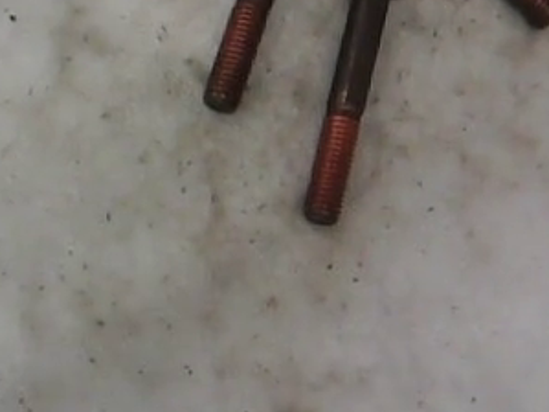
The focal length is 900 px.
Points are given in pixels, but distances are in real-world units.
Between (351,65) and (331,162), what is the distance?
0.084 ft

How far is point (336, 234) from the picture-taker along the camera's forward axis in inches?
9.19

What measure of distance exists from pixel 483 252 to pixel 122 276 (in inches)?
3.72

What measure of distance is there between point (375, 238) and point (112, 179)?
0.226ft

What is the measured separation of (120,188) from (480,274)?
0.315 feet

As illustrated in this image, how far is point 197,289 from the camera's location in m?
0.223

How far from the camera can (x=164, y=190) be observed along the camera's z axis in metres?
0.226

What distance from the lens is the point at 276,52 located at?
0.240 m

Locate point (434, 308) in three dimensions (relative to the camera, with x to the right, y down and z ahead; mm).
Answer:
(41, 26, 235)

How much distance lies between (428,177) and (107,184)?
84mm

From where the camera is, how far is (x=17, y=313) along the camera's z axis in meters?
0.213

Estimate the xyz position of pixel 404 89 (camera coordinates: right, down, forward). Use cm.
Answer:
(3.5, -3.1, 24.5)

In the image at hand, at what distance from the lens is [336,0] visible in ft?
0.807

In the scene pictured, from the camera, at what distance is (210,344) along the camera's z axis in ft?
0.725

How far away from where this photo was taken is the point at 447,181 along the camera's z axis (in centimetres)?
24.3

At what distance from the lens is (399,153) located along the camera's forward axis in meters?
0.241

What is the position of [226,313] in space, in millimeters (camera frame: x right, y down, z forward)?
(-12, 27, 223)

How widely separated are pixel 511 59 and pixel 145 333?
0.407 ft
